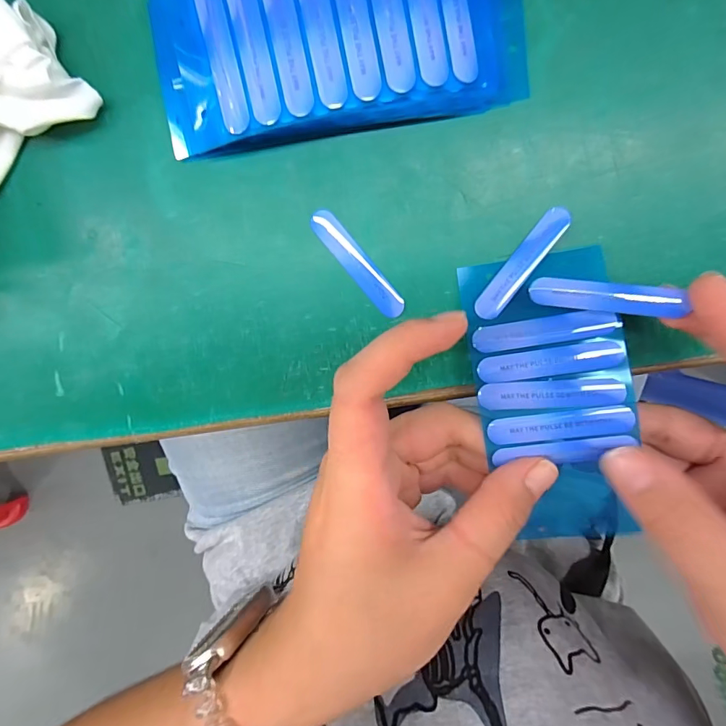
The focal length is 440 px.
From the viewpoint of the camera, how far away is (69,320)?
0.599 feet

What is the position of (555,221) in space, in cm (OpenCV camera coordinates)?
(7.4, -5.4, 16.2)

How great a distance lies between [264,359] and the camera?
0.595 feet

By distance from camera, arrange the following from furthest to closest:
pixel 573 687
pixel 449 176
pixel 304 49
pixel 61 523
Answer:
pixel 61 523 > pixel 573 687 > pixel 449 176 > pixel 304 49

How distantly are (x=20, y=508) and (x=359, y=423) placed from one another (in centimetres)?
126.9

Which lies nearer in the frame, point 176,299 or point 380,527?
point 380,527

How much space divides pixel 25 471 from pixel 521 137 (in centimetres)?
126.9

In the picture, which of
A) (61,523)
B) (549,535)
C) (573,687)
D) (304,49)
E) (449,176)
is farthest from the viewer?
(61,523)

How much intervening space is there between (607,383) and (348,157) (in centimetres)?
12.8

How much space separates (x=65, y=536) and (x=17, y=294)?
121.7 centimetres

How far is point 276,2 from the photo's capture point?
5.49 inches

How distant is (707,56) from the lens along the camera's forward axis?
0.485ft

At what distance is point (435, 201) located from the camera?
0.165m

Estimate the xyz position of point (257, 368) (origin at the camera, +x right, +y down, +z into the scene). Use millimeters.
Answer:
(-43, 1, 182)

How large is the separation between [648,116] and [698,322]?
8.0cm

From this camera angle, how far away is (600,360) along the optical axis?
0.514 feet

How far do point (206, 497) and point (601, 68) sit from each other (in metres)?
0.362

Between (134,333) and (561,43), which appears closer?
(561,43)

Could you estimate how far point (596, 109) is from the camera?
0.155 metres

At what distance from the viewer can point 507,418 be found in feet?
0.543

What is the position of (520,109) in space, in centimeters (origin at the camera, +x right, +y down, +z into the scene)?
(5.9, -9.5, 15.7)

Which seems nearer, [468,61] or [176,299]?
[468,61]

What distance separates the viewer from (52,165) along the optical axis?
0.558 ft
